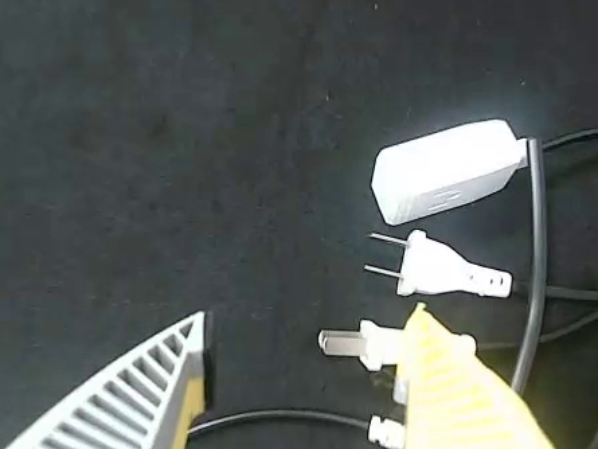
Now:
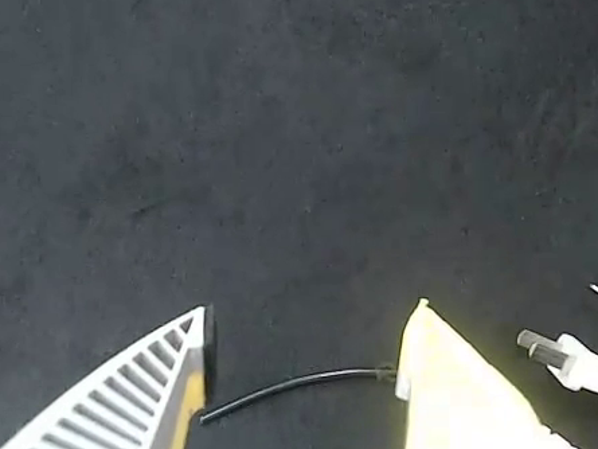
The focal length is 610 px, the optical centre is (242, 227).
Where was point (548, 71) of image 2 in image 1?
[265, 98]
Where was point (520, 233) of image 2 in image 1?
[290, 245]
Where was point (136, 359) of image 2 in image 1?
on the gripper
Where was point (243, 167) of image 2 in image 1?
[16, 280]
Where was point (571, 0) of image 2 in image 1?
[263, 34]
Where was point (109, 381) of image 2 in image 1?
on the gripper
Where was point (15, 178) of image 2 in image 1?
out of view
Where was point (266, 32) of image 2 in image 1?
[5, 151]
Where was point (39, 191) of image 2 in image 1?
out of view
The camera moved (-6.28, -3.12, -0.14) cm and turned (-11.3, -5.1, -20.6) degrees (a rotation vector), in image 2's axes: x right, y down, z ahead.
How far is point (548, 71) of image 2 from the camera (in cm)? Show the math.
In image 1: (265, 98)
Lens distortion: small
Corrected for the turn = (265, 98) rotated by (11.3, 5.1, 20.6) degrees = (392, -6)
Disparity in x = 392 − 548 = -156 px
Pixels from centre = 392 − 242 = 150 px
Depth = (focal length × move right − pixels from centre × move ahead) ÷ disparity = (610 × (-6.28) − 150 × (-0.14)) ÷ (-156) = (-3830.8 − (-21)) ÷ (-156) = -3809.8 ÷ (-156) = 24.4 cm
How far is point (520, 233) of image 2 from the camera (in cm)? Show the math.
In image 1: (290, 245)
Lens distortion: small
Corrected for the turn = (290, 245) rotated by (11.3, 5.1, 20.6) degrees = (357, 152)
Disparity in x = 357 − 520 = -163 px
Pixels from centre = 357 − 242 = 115 px
Depth = (focal length × move right − pixels from centre × move ahead) ÷ disparity = (610 × (-6.28) − 115 × (-0.14)) ÷ (-163) = (-3830.8 − (-16.1)) ÷ (-163) = -3814.7 ÷ (-163) = 23.4 cm
